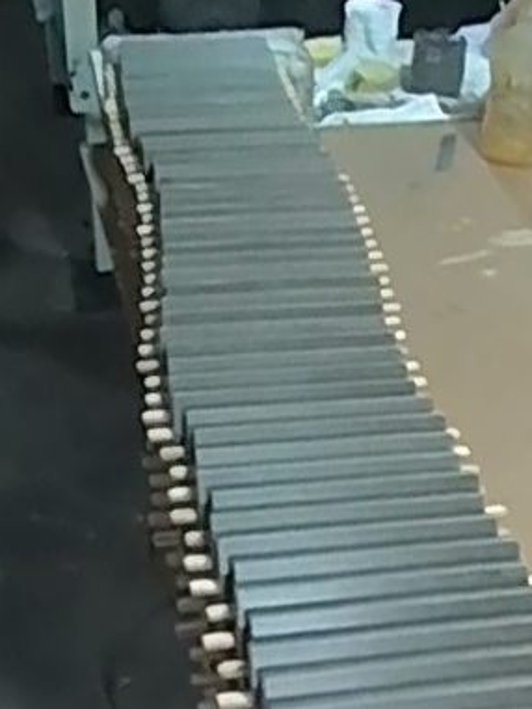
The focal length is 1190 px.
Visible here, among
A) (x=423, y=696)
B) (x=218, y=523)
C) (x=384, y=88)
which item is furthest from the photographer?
(x=384, y=88)

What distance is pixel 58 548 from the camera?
2.104 meters

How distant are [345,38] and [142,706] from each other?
3.314 feet

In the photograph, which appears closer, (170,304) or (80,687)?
(170,304)

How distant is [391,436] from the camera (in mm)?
717

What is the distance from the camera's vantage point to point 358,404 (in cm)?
74.3

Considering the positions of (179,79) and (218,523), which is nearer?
(218,523)

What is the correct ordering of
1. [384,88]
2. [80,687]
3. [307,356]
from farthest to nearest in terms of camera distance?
[80,687] > [384,88] > [307,356]

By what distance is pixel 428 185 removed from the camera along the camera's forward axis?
1.216 m

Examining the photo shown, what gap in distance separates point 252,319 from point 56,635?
126.7 centimetres

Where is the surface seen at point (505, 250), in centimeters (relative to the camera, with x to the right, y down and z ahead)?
(22.3, -9.7, 110.7)

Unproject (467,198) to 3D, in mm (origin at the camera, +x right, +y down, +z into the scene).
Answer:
(202, -156, 1191)

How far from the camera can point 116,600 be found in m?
1.968

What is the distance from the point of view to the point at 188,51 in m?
1.257

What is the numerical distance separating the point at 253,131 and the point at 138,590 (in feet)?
3.566

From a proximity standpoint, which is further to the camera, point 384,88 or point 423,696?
point 384,88

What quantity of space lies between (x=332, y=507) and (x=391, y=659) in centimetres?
11.3

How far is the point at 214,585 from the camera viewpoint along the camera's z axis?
643 millimetres

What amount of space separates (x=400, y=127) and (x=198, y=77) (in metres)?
0.261

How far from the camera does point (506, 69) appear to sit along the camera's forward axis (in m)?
1.197

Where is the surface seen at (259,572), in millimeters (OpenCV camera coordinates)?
(-3, 115, 626)

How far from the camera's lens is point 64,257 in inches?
107.05

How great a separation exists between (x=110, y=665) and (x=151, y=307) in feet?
3.805
